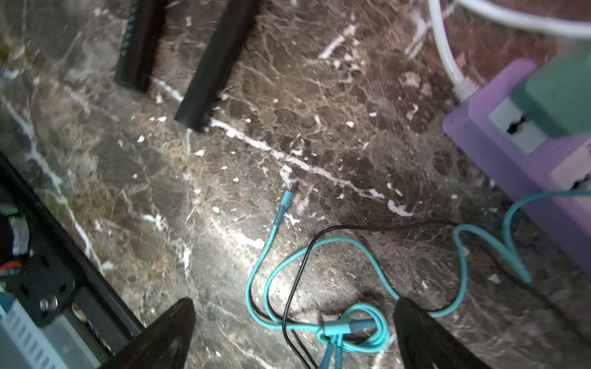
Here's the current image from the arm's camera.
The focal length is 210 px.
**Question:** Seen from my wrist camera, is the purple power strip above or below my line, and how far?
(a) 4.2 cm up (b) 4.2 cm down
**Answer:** a

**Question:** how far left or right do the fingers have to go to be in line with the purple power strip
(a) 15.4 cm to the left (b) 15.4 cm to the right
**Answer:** b

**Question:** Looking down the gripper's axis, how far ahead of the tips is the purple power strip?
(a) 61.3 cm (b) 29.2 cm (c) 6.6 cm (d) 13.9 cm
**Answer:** c

